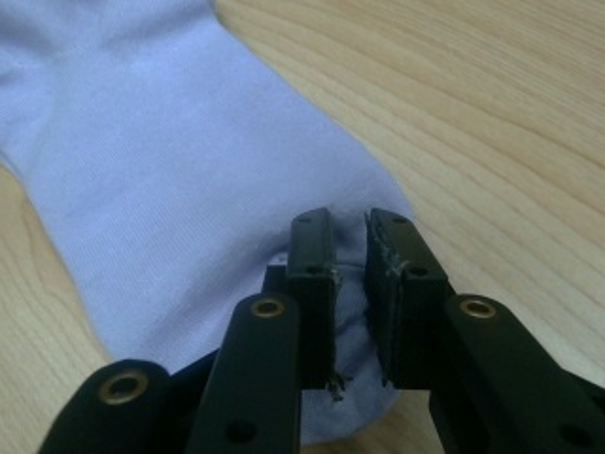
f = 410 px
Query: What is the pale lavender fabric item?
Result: It looks like a sock.
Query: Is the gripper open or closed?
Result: The gripper is slightly open, with a narrow gap between its fingers.
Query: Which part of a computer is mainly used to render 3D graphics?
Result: The graphics card (GPU)
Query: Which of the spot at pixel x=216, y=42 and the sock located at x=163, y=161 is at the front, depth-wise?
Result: The sock located at x=163, y=161.
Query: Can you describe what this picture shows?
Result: A black robot gripper is reaching down to a pale lavender sock lying on a light wooden surface.
